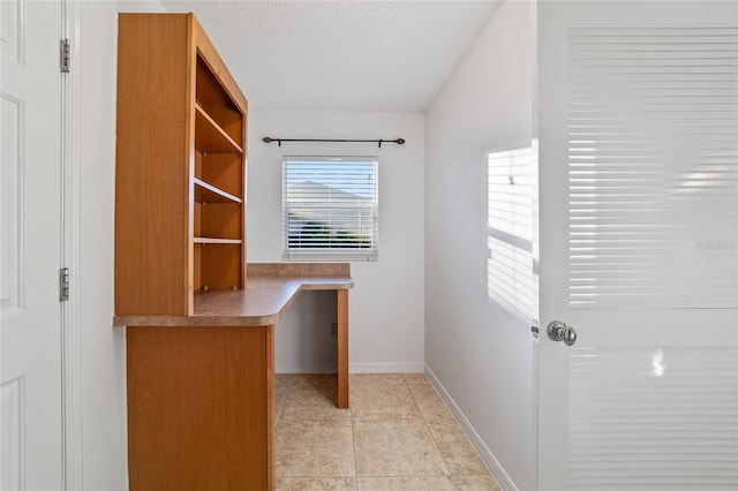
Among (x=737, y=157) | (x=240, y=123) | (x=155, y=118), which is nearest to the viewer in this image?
(x=737, y=157)

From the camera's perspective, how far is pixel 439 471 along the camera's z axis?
6.40 feet

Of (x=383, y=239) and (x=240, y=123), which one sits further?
(x=383, y=239)

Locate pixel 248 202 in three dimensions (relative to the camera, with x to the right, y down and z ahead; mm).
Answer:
(-1100, -395, 3367)

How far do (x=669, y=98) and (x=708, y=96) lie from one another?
0.35 ft

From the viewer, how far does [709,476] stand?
1063mm

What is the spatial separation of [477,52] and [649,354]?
1805mm

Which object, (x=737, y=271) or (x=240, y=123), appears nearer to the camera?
(x=737, y=271)

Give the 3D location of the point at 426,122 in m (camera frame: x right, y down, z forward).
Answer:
(0.53, -1.13, 3.41)

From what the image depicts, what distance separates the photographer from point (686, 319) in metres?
1.06

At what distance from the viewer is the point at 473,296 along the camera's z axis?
88.0 inches

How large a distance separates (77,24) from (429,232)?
2653mm

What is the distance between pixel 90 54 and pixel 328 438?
86.6 inches

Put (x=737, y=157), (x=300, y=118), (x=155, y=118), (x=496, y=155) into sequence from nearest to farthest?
(x=737, y=157), (x=155, y=118), (x=496, y=155), (x=300, y=118)

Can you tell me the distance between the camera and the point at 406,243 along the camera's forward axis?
347cm

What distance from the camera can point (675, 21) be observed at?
3.43 feet

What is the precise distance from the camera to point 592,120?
42.0 inches

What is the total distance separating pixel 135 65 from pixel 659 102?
172 centimetres

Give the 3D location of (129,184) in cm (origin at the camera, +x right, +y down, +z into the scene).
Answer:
(-87, -22, 135)

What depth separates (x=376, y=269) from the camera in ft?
11.3

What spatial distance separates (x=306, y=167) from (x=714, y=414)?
307cm

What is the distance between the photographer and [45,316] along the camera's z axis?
3.45 ft

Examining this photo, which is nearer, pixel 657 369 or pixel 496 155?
pixel 657 369
